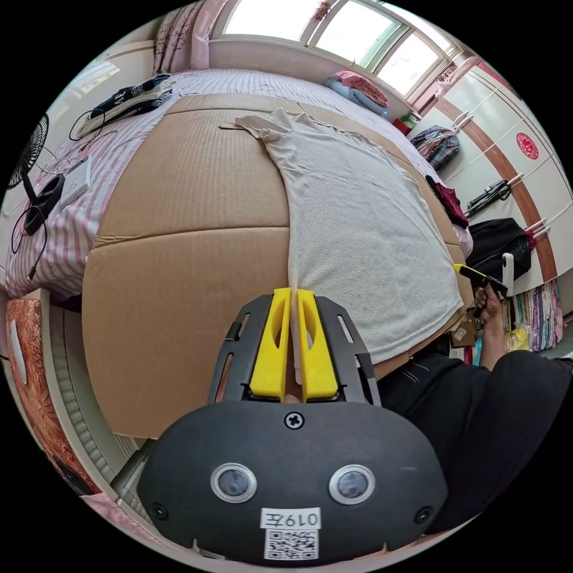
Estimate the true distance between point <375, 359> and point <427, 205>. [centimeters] 59.7
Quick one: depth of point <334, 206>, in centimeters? 28.0
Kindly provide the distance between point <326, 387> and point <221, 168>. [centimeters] 33.9
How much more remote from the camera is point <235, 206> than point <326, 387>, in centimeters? 16.1
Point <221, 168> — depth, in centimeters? 23.8
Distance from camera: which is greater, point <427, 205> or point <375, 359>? point <427, 205>
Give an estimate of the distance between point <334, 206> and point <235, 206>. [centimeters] 17.6
